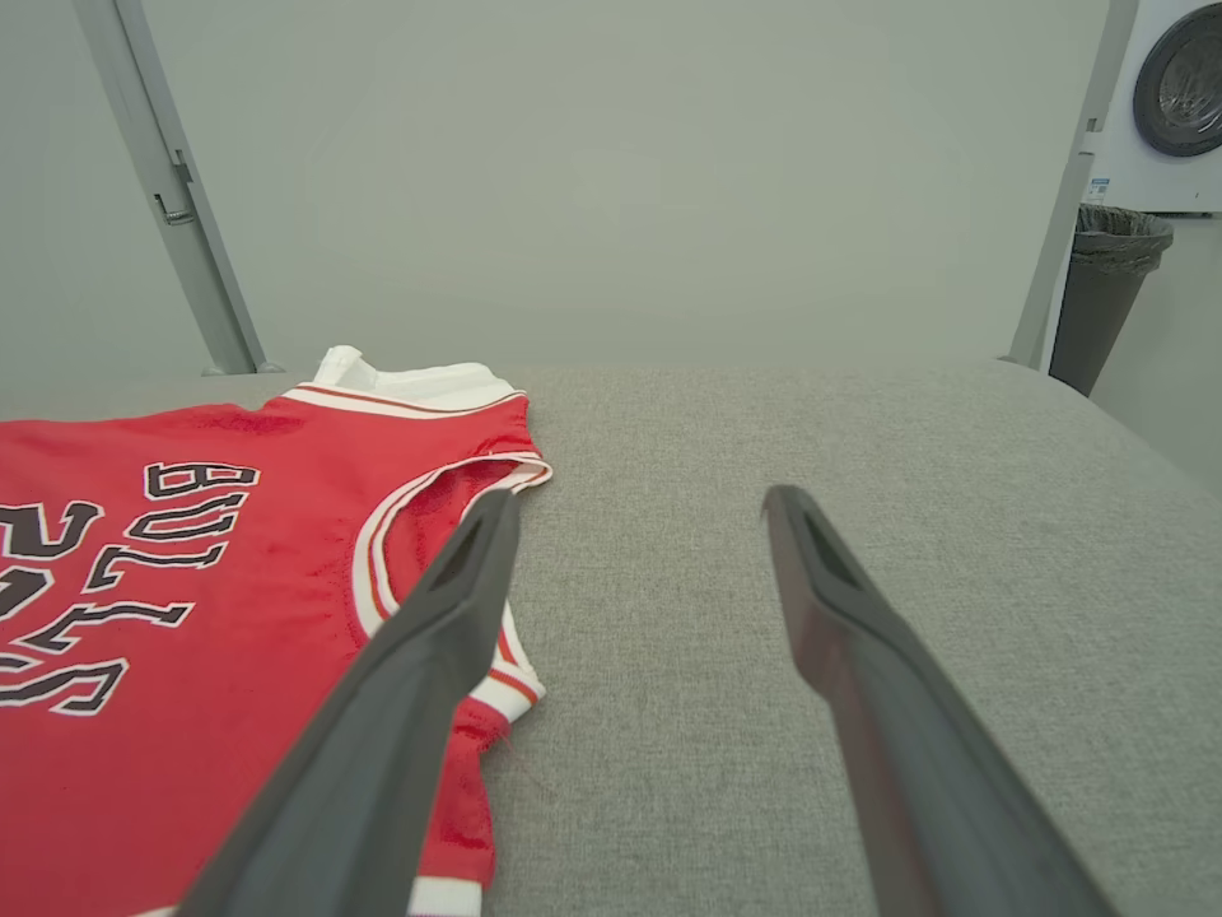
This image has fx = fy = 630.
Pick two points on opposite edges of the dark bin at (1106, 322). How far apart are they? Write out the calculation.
Real size ≈ 31.6 cm
Edges: (1094, 384), (1129, 210)
Apparent size = √((1129 - 1094)² + (384 - 210)²) = 177 px
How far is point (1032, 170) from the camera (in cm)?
61.9
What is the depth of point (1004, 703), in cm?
21.3
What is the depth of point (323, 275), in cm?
72.4
